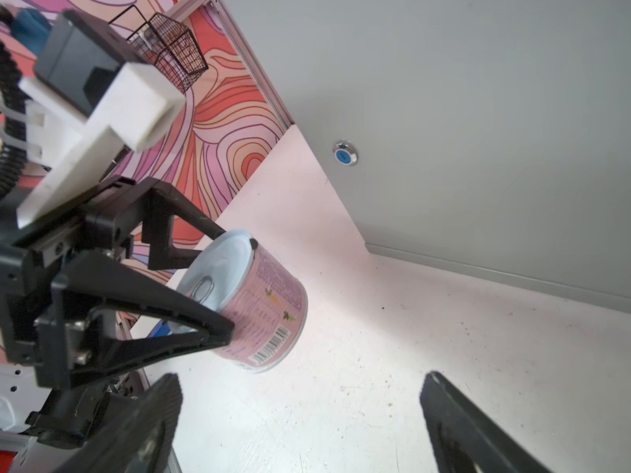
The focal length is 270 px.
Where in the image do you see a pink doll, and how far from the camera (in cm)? No pink doll in view, so I can't say.
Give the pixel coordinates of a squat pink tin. (265, 306)
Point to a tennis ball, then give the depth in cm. I can't see the tennis ball here.
